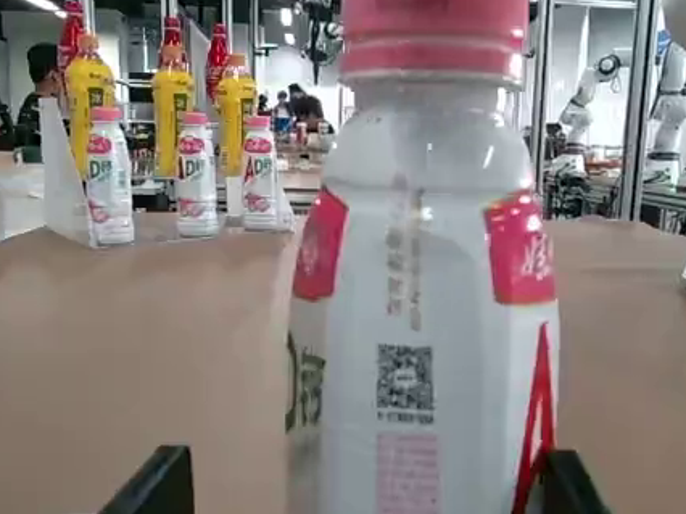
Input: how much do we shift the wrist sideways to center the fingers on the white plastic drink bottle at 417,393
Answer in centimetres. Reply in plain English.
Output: The arm's lateral step to align the jaws with the white plastic drink bottle at 417,393 is 1.1 cm right.
